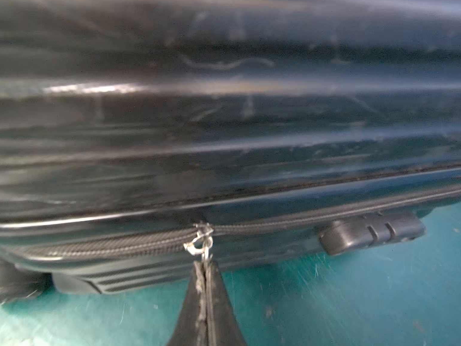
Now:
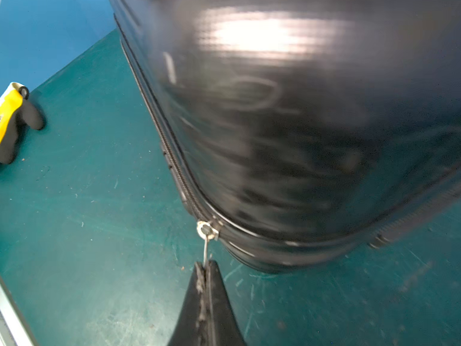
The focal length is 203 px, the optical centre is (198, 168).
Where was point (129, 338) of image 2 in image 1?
out of view
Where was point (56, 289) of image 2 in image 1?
out of view
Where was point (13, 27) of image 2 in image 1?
out of view
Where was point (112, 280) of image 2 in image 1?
out of view
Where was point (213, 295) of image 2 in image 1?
on the gripper
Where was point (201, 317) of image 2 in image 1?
on the gripper
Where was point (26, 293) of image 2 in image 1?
out of view
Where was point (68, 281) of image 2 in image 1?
out of view
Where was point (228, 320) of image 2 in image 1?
on the gripper
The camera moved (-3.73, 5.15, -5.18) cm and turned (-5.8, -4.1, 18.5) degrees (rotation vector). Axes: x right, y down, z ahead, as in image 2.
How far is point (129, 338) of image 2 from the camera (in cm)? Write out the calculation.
Same point in image 1: out of view, so can't triangulate
Depth by eye ~ 19.4 cm
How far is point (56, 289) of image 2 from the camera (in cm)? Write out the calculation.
Same point in image 1: out of view, so can't triangulate
Depth by eye ~ 23.3 cm
